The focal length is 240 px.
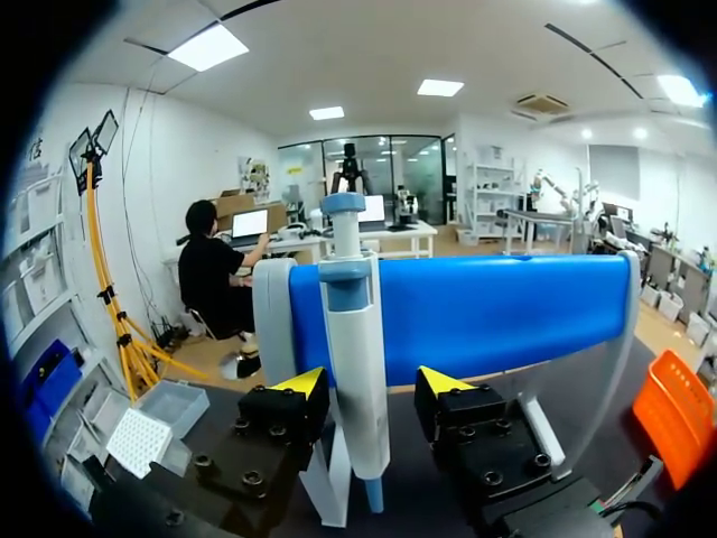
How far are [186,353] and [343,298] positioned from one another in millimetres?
2256

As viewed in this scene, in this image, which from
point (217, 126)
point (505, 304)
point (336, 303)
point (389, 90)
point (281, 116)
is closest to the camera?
point (336, 303)

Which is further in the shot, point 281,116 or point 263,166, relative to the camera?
point 263,166

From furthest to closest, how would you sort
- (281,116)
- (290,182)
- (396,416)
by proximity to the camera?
(290,182) > (281,116) > (396,416)

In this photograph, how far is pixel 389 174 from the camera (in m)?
5.211

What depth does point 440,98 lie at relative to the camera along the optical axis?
295.5 centimetres

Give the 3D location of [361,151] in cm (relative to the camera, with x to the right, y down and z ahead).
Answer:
(-20.8, -303.5, 502.9)

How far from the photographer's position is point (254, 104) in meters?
2.564

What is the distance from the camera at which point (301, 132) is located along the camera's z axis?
473.3 centimetres

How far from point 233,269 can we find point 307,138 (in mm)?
4939

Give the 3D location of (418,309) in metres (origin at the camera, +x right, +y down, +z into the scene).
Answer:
(0.024, 0.015, 0.117)

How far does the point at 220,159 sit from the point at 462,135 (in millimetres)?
4135

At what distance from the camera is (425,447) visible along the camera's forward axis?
0.833 feet

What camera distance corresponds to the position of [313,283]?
115 millimetres

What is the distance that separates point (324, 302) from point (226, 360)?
1.844 m

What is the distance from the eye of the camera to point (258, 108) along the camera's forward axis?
2729 mm

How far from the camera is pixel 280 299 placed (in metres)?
0.113

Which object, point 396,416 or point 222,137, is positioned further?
point 222,137

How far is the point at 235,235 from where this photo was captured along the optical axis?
1.754 m

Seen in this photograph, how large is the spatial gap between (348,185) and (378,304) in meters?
2.968

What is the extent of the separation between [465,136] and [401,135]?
175.9 centimetres

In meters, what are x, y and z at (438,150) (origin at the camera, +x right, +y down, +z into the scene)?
(1.652, -3.138, 4.973)

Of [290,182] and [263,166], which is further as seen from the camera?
[290,182]
